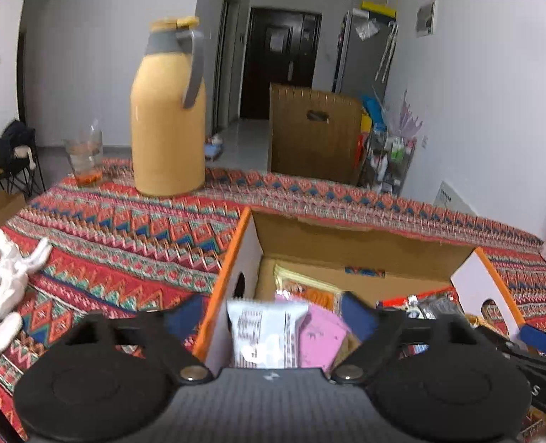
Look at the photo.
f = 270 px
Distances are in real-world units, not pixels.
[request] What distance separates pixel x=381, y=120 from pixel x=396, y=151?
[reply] 0.78 metres
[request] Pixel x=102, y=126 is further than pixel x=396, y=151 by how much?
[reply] 0.78 metres
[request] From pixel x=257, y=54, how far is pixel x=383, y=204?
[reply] 4.38 metres
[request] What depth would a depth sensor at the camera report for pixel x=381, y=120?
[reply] 2.27 metres
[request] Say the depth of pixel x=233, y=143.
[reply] 3.17 metres
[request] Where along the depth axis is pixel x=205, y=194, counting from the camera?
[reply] 0.46 metres
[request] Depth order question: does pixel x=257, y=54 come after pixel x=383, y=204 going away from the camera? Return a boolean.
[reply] true
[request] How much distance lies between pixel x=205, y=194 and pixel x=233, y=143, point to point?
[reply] 2.88 metres
